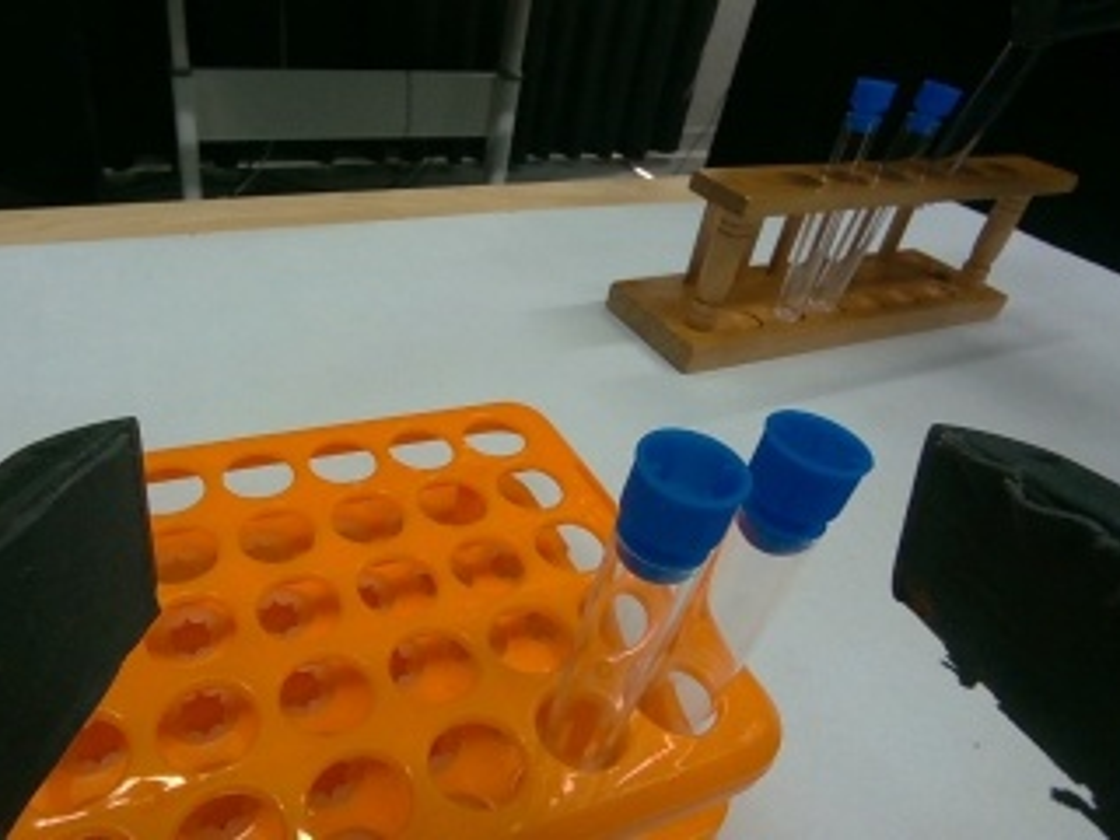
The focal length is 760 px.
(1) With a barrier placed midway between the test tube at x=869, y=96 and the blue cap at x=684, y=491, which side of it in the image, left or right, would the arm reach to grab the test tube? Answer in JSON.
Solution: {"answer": "right"}
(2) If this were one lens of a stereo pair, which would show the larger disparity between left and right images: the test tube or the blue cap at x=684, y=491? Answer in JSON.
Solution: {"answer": "the blue cap"}
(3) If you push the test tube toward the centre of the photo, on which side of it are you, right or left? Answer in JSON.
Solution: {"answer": "right"}
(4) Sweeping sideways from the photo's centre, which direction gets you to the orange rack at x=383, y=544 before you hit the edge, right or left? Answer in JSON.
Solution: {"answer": "left"}
